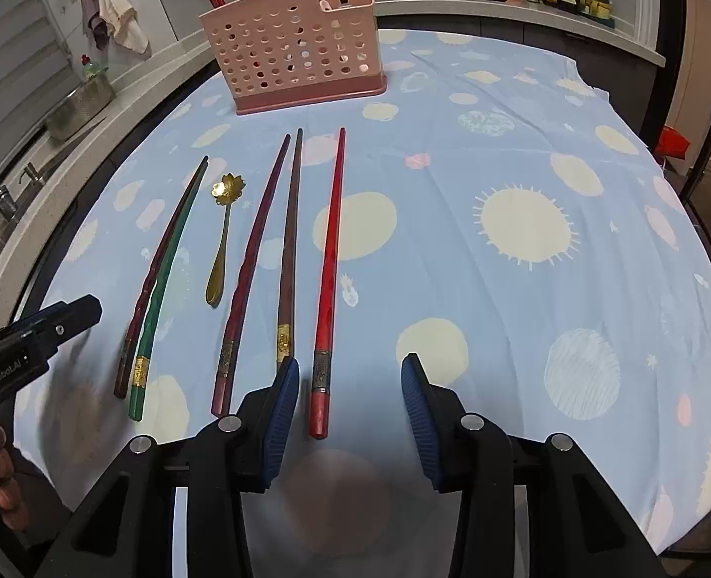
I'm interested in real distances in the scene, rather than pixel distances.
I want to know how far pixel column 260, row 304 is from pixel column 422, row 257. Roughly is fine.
93mm
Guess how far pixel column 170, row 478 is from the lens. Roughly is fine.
62mm
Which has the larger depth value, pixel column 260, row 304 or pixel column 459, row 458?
pixel column 260, row 304
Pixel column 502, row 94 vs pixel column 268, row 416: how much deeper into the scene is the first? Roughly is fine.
178mm
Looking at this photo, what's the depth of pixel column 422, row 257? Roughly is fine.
166mm
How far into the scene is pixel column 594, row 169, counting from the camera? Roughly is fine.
186mm
